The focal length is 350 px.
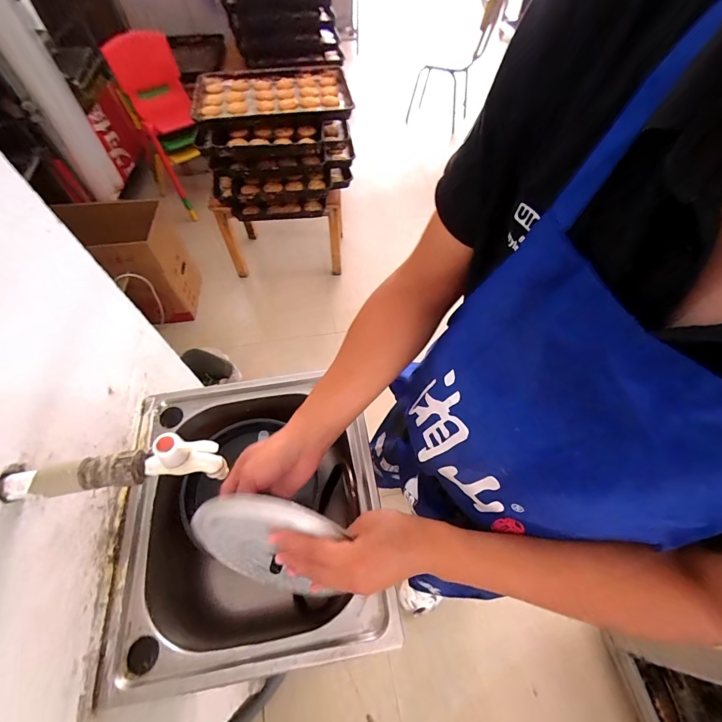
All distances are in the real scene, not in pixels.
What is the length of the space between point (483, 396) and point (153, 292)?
1.527 meters

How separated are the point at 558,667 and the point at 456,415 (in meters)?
1.194

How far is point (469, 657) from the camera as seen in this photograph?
1.062 metres

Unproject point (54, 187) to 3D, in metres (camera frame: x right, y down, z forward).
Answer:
(-1.165, -0.659, 1.312)

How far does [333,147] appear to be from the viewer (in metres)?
1.303

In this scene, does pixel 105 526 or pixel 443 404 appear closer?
pixel 443 404

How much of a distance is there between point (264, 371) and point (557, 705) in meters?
1.515

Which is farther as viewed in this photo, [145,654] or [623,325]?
[145,654]

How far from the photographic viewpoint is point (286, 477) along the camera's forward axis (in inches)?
16.79

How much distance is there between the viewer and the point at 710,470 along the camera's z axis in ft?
0.675

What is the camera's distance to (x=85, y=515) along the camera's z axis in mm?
442

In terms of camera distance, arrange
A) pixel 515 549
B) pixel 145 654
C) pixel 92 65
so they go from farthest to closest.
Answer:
1. pixel 92 65
2. pixel 145 654
3. pixel 515 549

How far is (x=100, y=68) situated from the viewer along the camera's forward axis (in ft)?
5.576

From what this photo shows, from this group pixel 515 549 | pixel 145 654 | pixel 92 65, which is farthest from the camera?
pixel 92 65

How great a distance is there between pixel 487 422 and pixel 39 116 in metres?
1.863

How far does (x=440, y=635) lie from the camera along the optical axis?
108.4 cm

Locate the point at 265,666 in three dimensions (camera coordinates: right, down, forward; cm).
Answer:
(-11.8, 37.7, 42.6)

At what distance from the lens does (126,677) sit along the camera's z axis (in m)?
0.425

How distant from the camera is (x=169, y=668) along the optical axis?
43.3 cm

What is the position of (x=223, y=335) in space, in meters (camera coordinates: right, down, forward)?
(-0.612, -0.115, 1.535)

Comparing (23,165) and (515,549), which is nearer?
(515,549)

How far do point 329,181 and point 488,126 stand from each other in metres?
1.278

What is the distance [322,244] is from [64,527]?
6.590ft
